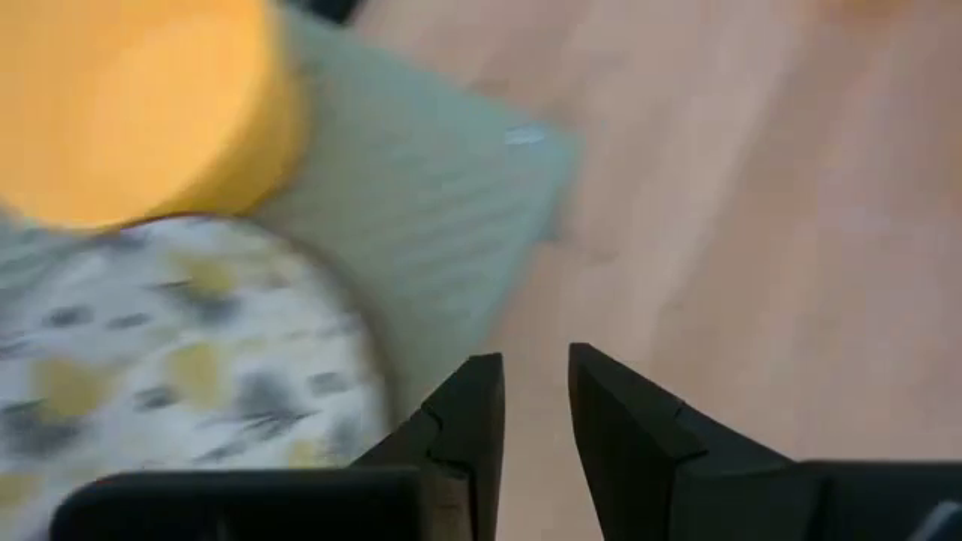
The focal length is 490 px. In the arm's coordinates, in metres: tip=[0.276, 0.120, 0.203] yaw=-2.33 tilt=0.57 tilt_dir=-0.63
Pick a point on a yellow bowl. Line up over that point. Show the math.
Yellow bowl: at (136, 104)
Going straight down, the gripper lands at: (529, 374)
Offset right in the picture ≈ -0.140 m
Offset up in the picture ≈ 0.093 m
Picture right, in the arm's axes = (cos(yaw), sin(yaw)) = (cos(-2.33), sin(-2.33)) = (-0.688, -0.725)
Picture up, in the arm's axes = (-sin(yaw), cos(yaw)) = (0.725, -0.688)
Move = offset right × picture right + offset up × picture up = -0.140 × (-0.688, -0.725) + 0.093 × (0.725, -0.688) = (0.164, 0.038) m
New position = tip + move = (0.276, 0.120) + (0.164, 0.038) = (0.440, 0.158) m
Length of the move = √(0.164² + 0.038²) = 0.168 m
Lined up before moving (within 0.02 m)? 0.168 ≥ 0.02, so no
